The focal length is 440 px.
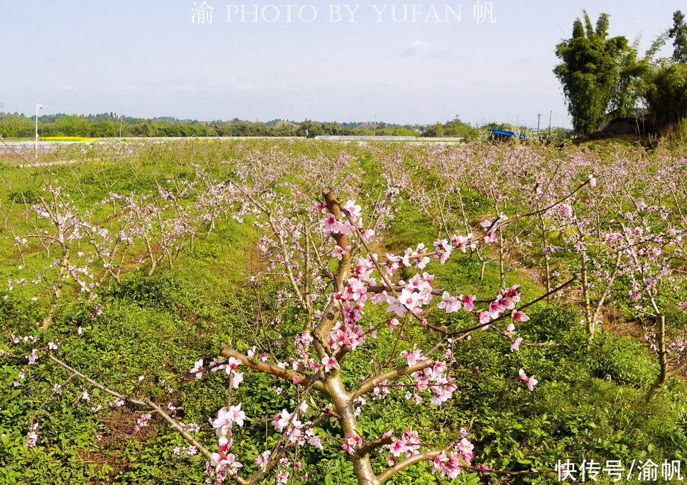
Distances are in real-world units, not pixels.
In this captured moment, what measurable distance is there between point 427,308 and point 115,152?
17194mm

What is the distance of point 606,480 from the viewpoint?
336 centimetres

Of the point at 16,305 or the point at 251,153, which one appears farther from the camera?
the point at 251,153

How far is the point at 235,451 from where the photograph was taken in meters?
3.87

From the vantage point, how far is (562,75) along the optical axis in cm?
2994

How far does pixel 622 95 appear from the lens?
91.8 ft

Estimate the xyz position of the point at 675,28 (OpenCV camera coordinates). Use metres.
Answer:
(32.58, -21.02, 43.28)

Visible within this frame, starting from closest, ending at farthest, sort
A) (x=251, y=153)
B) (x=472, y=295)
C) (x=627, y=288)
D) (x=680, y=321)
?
(x=472, y=295)
(x=680, y=321)
(x=627, y=288)
(x=251, y=153)

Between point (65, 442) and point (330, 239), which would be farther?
point (330, 239)

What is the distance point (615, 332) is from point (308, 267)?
4290 millimetres

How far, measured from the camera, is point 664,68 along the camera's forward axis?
23.8 m

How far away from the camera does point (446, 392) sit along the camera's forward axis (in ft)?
7.93

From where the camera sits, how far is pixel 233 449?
3.86 metres

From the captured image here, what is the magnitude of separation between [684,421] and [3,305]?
322 inches

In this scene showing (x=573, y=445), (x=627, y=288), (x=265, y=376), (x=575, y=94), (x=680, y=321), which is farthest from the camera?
(x=575, y=94)

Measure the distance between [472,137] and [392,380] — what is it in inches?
1127

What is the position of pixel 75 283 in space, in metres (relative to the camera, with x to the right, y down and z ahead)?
(-4.53, 0.70, 7.46)

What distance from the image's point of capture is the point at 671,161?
12.3 meters

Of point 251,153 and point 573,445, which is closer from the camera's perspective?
point 573,445

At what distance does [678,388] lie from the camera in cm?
447

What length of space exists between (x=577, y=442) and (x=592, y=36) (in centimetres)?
3262

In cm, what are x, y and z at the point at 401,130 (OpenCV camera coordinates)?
(1002, -1930, 7612)

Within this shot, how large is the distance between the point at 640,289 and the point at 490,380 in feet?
8.08
